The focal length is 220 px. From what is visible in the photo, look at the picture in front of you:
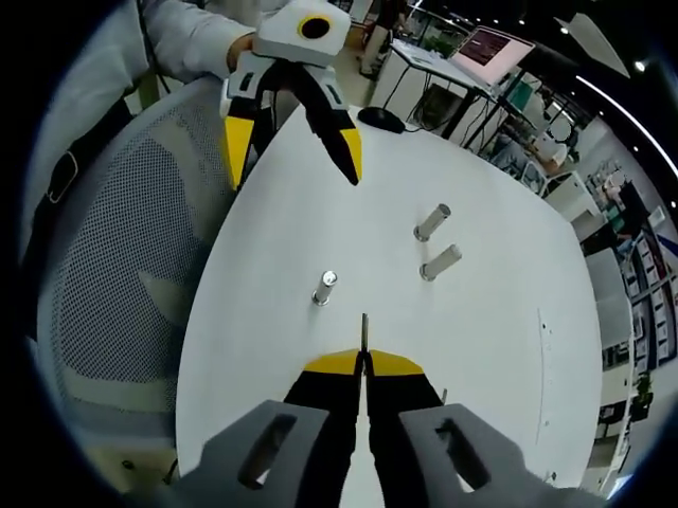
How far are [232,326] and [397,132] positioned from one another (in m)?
0.486

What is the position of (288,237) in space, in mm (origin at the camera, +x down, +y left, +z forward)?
(-22, 77, 264)

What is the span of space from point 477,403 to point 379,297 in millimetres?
211

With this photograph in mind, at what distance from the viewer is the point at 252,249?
0.244 meters

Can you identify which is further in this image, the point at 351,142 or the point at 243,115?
the point at 351,142

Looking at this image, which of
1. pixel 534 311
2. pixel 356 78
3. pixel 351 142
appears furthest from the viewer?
pixel 356 78

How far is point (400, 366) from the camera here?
0.295 feet

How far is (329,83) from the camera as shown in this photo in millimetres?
162

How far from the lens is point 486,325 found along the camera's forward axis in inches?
11.22

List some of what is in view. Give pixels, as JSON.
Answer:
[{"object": "cotter pin", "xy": [362, 329]}]

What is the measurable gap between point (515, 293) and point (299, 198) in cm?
40.5

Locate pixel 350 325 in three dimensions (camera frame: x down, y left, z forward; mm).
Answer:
(75, 3, 236)

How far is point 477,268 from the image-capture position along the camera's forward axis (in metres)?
0.329

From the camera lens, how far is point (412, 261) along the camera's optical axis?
297 millimetres

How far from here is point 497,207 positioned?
43.9cm

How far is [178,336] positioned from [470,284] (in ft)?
1.354

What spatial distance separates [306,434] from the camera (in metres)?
0.043

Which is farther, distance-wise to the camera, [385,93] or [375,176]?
[385,93]
